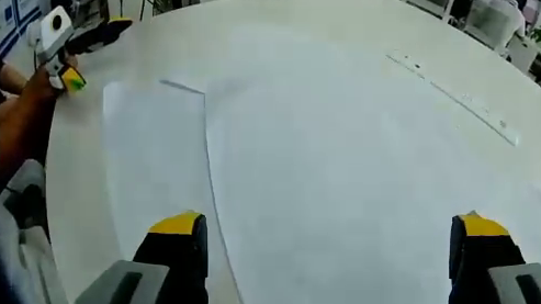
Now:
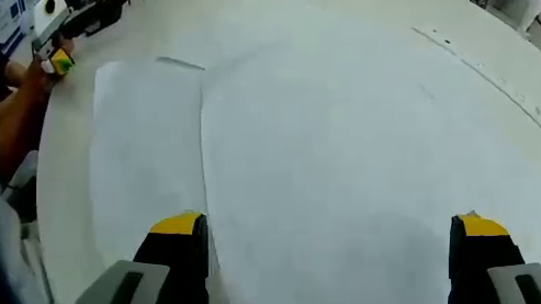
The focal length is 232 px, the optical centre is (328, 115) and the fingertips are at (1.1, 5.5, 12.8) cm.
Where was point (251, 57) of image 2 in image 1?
[247, 81]
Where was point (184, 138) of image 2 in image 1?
[193, 156]
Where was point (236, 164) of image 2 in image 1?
[240, 179]
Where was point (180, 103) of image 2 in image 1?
[186, 124]
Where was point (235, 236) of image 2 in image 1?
[244, 243]
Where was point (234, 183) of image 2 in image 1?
[240, 197]
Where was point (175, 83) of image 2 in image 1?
[179, 106]
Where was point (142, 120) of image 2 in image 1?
[151, 138]
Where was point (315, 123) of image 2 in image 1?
[304, 141]
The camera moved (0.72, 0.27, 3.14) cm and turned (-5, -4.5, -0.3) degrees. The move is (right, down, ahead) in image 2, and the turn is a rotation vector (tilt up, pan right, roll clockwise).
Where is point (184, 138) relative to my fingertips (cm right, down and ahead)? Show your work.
Same point in image 1: (193, 156)
Lens distortion: large, but it has little effect on this depth
With the camera's turn undone = (193, 156) rotated by (5, 4.5, 0.3) degrees = (218, 134)
Shift in x = 218 - 184 = 34 px
Pixels from centre = 218 - 328 = -110 px
Depth = (focal length × move right - pixels from centre × move ahead) / shift = (232 × 0.72 - (-110) × 3.14) / 34 = (167.04 - (-345.4)) / 34 = 512.44 / 34 = 15.1 cm
Right of the camera ≈ -10.9 cm
Down from the camera ≈ 1.8 cm
From the fingertips = (right, down, depth) - fingertips = (-10.9, 1.8, 15.1) - (1.1, 5.5, 12.8) = (-12.0, -3.7, 2.3) cm
Between the fingers? no
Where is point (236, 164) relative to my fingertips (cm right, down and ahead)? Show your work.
Same point in image 1: (240, 179)
Lens distortion: small
With the camera's turn undone = (240, 179) rotated by (5, 4.5, 0.3) degrees = (262, 156)
Shift in x = 262 - 236 = 26 px
Pixels from centre = 262 - 328 = -66 px
Depth = (focal length × move right - pixels from centre × move ahead) / shift = (232 × 0.72 - (-66) × 3.14) / 26 = (167.04 - (-207.24)) / 26 = 374.28 / 26 = 14.4 cm
Right of the camera ≈ -6.2 cm
Down from the camera ≈ 3.3 cm
From the fingertips = (right, down, depth) - fingertips = (-6.2, 3.3, 14.4) - (1.1, 5.5, 12.8) = (-7.3, -2.2, 1.6) cm
Between the fingers? no
